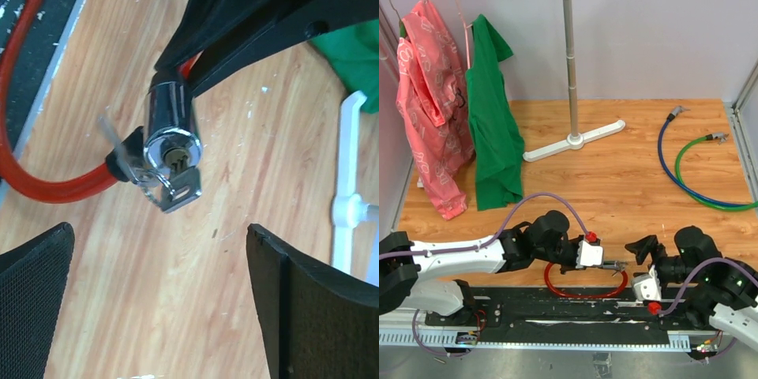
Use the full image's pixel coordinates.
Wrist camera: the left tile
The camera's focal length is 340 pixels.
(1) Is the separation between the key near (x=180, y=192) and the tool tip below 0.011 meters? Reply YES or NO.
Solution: NO
